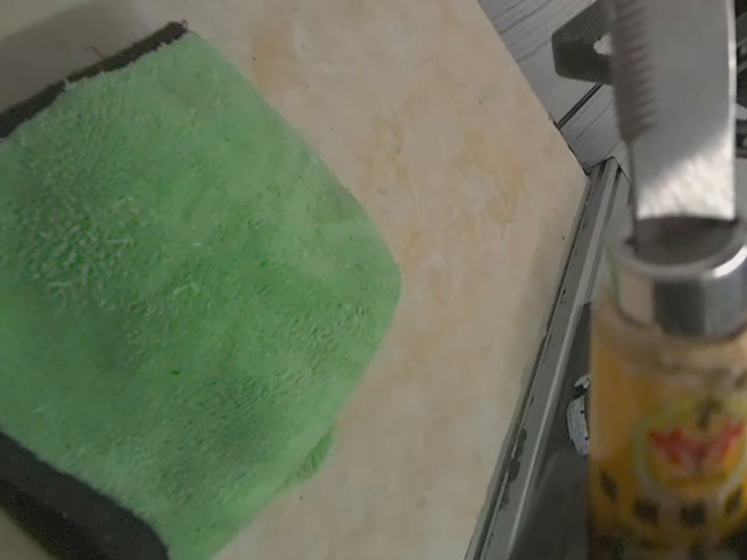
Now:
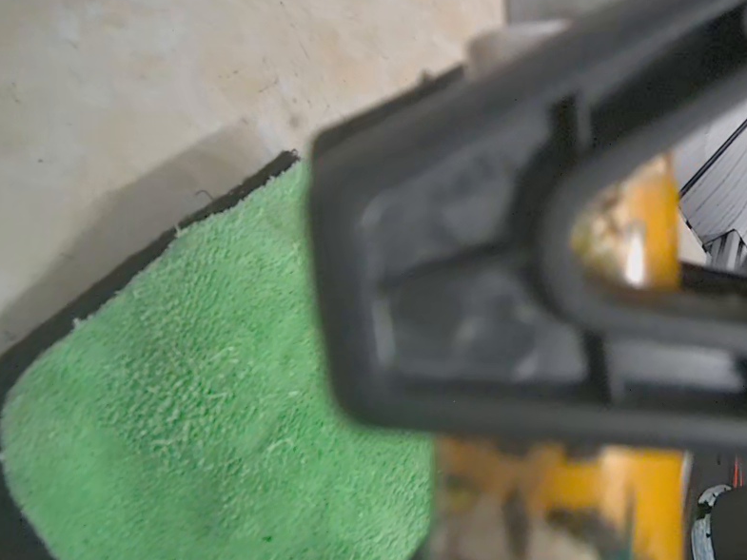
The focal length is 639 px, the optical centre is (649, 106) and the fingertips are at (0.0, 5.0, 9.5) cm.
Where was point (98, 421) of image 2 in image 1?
out of view
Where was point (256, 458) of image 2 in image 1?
[161, 300]
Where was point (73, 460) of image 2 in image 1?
out of view
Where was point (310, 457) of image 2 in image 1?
[216, 302]
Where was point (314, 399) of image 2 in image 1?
[219, 251]
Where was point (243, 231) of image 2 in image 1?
[137, 90]
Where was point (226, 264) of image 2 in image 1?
[122, 120]
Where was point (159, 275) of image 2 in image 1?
[48, 124]
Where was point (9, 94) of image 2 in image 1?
out of view
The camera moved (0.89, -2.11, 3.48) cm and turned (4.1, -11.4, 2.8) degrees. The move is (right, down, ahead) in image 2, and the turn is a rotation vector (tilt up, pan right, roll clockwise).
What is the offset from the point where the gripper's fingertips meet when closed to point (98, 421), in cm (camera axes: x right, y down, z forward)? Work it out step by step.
In image 1: out of view, so can't triangulate
Depth by eye ≈ 18.4 cm
Right of the camera ≈ -16.0 cm
Down from the camera ≈ 8.5 cm
Offset = (right, down, depth) − fingertips = (-16.0, 8.5, 18.4) − (0.0, 5.0, 9.5) = (-16.0, 3.5, 8.9) cm
Would closing now pinch that exact spot? no
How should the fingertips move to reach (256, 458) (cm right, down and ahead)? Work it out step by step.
In image 1: (161, 300)
Lens distortion: small
Corrected for the turn = (161, 300) rotated by (-4.1, 11.4, -2.8) degrees = (339, 344)
Disparity in y = 344 − 458 = -114 px
Pixels from centre = 344 − 106 = 238 px
Depth = (focal length × move down − pixels from centre × move ahead) ÷ disparity = (639 × (-2.11) − 238 × 3.48) ÷ (-114) = (-1348.29 − 828.24) ÷ (-114) = -2176.53 ÷ (-114) = 19.1 cm
Right of the camera ≈ -11.9 cm
Down from the camera ≈ 9.9 cm
Offset = (right, down, depth) − fingertips = (-11.9, 9.9, 19.1) − (0.0, 5.0, 9.5) = (-11.9, 4.9, 9.6) cm
Would closing now pinch that exact spot? no
